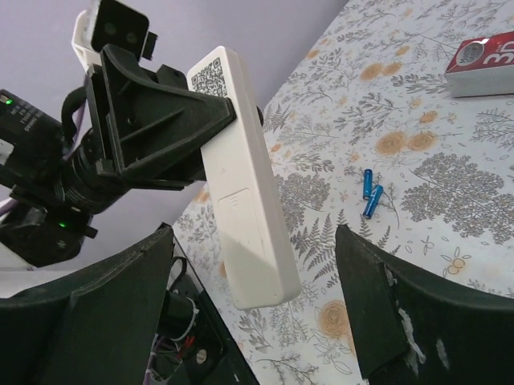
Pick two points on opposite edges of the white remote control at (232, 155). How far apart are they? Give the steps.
Real size ≈ 14.6 cm
Opposite edges: (207, 54), (270, 305)
Size in pixels = √((270 − 207)² + (305 − 54)²) = 259 px
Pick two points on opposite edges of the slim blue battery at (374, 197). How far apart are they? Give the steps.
Real size ≈ 4.5 cm
Opposite edges: (366, 218), (379, 185)
Size in pixels = √((379 − 366)² + (218 − 185)²) = 35 px
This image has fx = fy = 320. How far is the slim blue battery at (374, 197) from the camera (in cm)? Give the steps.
Distance from the camera = focal length × real size / size in pixels = 320 × 4.5 / 35 = 41.1 cm
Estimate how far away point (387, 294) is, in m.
0.090
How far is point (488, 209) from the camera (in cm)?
29.5
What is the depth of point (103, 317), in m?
0.082
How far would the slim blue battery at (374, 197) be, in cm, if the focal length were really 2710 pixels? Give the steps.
Distance from the camera = focal length × real size / size in pixels = 2710 × 4.5 / 35 = 348.4 cm
